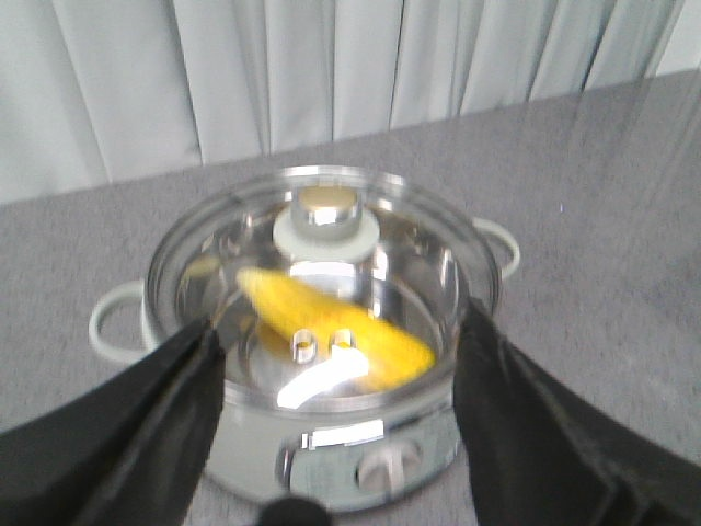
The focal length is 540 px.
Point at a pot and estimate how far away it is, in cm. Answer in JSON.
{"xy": [368, 240], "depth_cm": 34.9}
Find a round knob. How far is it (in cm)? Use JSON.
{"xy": [386, 470], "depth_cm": 30.4}
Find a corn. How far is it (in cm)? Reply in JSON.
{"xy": [290, 306], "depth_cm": 40.1}
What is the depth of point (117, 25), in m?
0.568
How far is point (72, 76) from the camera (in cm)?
57.9
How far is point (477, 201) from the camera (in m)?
0.672
